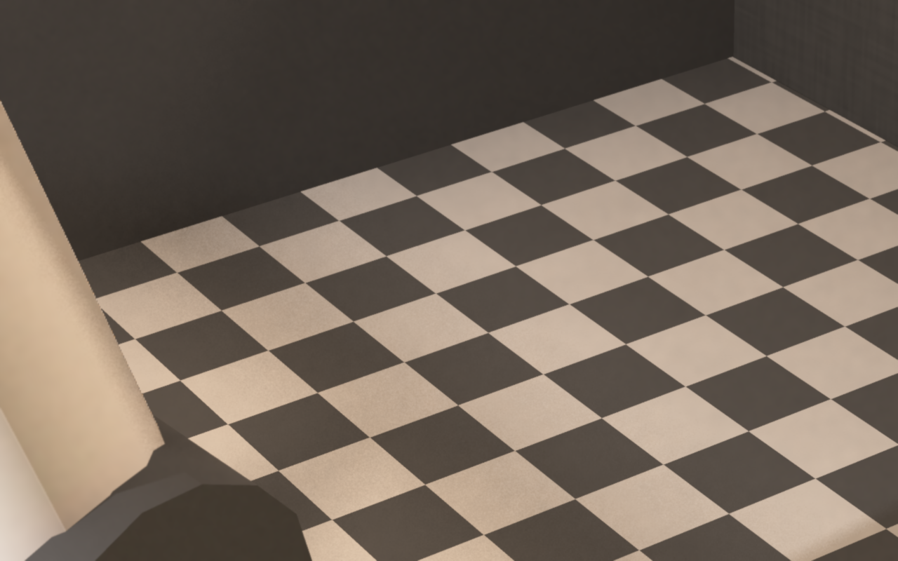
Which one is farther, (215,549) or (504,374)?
(504,374)

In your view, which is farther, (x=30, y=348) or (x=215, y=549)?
(x=215, y=549)

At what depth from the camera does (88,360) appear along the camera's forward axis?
0.787 m

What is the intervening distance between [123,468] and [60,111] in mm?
600

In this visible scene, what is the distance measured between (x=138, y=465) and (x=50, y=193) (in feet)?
1.983

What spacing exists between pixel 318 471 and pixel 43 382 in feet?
1.560

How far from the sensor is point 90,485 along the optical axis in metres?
0.800

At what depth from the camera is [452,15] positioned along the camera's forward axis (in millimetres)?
1493

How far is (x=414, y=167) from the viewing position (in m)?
1.507

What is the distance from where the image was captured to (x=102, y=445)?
2.619 ft

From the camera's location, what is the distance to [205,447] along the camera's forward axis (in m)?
1.263

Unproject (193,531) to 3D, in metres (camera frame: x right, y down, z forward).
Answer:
(-0.076, 0.074, 0.812)

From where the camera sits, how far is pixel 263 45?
1.434 metres

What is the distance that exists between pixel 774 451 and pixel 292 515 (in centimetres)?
45.2

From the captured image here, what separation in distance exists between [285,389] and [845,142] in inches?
15.21

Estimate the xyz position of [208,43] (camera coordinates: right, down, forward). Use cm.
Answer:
(-12.5, -12.2, 141.5)

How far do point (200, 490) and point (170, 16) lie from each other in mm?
624

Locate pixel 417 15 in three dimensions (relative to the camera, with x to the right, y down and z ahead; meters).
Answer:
(-0.017, -0.143, 1.481)

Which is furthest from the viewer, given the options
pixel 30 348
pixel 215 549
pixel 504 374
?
pixel 504 374

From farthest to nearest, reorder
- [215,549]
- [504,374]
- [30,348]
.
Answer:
[504,374], [215,549], [30,348]

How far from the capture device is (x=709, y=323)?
4.418ft

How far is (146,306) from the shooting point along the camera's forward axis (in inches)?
54.35

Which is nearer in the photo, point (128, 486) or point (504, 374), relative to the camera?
point (128, 486)
